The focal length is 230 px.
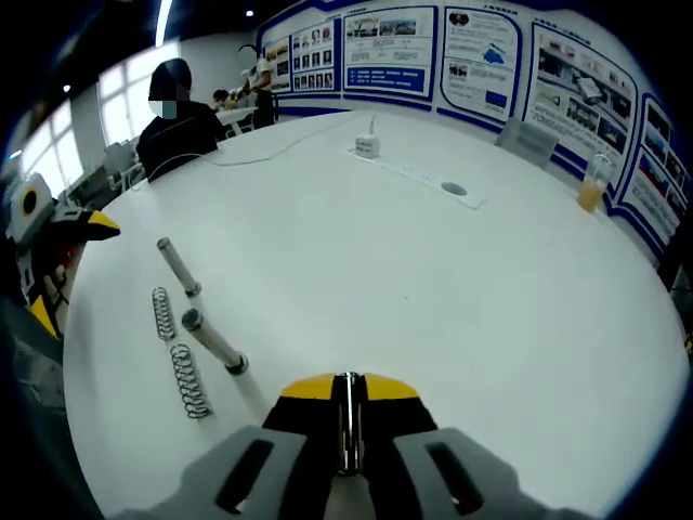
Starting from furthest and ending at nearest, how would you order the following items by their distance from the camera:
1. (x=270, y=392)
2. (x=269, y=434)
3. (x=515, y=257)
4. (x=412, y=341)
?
(x=515, y=257), (x=412, y=341), (x=270, y=392), (x=269, y=434)

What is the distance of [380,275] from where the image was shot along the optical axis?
0.596ft

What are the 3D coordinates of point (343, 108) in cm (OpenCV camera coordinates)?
(-9.0, -202.7, 241.3)

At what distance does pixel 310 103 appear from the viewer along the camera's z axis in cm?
275.7

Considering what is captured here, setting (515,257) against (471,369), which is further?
(515,257)

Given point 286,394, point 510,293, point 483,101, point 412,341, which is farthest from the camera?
point 483,101

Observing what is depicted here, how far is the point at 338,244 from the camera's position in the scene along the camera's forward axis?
207 mm

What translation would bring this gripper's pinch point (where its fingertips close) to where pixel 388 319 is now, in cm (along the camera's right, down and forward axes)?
(2.2, -2.6, 2.8)

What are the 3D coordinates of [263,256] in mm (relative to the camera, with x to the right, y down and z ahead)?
(-79, -10, 196)

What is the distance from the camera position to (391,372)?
0.127 metres

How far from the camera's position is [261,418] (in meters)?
0.103

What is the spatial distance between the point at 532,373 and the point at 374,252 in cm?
16.8

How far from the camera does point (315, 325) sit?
5.90 inches

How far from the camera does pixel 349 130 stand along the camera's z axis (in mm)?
545

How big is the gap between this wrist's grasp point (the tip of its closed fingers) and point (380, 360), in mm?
17

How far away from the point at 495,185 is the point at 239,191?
426 millimetres

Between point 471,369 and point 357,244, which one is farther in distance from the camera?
point 357,244

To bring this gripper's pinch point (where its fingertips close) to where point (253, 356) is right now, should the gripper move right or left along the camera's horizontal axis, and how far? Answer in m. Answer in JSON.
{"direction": "left", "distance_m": 0.067}

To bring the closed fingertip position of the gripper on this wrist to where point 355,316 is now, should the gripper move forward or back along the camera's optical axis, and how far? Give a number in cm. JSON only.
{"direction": "forward", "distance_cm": 2.9}

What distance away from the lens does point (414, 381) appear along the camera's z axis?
122 mm

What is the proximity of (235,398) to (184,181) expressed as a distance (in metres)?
0.447

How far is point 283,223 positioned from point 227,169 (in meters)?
0.258

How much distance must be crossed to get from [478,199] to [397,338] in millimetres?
252

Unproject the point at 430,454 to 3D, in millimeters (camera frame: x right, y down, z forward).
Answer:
(22, 52, 45)

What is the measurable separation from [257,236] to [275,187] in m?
0.109

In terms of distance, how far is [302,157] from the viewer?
378mm

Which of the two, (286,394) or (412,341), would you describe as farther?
(412,341)
